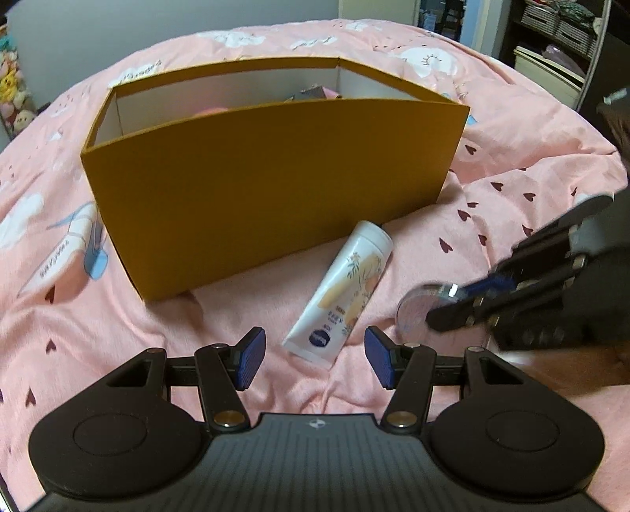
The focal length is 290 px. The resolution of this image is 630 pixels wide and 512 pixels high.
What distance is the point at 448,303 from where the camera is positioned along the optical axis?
16.8 cm

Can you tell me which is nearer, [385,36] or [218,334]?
[218,334]

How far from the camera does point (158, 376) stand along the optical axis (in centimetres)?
7.2

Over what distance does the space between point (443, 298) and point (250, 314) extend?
130 millimetres

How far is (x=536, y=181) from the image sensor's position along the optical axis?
8.99 inches

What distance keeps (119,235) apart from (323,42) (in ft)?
2.763

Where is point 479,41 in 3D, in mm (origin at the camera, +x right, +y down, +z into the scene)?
(1201, -1635, 1435)

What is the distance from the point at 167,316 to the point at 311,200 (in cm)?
12.9

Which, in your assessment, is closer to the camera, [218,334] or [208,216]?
[208,216]

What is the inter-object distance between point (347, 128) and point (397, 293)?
128 mm

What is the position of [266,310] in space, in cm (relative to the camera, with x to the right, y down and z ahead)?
(-3.5, 3.3, 20.3)

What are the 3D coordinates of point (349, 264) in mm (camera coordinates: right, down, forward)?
(23, 1, 210)

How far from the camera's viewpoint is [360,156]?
19.1 cm

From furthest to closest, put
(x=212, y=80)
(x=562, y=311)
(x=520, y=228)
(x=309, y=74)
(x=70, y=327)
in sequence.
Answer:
(x=309, y=74) > (x=212, y=80) > (x=520, y=228) > (x=70, y=327) > (x=562, y=311)

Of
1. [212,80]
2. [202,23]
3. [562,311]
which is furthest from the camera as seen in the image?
[202,23]

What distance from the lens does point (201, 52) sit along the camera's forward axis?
1.968 ft

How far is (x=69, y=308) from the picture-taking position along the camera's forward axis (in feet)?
0.533

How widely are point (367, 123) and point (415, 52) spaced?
584 millimetres

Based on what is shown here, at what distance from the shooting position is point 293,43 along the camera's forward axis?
708mm

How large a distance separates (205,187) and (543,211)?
11.44 inches

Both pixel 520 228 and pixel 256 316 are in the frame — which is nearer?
pixel 256 316

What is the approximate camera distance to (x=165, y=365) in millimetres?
79

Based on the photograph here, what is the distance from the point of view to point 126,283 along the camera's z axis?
0.674ft
